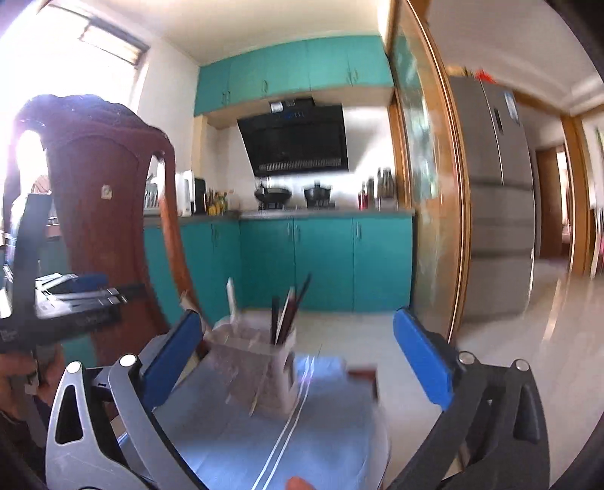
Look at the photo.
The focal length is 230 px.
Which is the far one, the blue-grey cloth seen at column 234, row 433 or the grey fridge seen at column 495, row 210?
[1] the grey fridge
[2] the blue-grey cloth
[1] the grey fridge
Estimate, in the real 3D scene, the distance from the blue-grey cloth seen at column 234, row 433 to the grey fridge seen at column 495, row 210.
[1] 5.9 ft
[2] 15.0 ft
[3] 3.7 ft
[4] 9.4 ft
[1] 5.9 ft
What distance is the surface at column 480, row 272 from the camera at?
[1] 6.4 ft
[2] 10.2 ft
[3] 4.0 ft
[3] 4.0 ft
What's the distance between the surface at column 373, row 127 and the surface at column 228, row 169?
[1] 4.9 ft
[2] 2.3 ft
[1] 4.9 ft
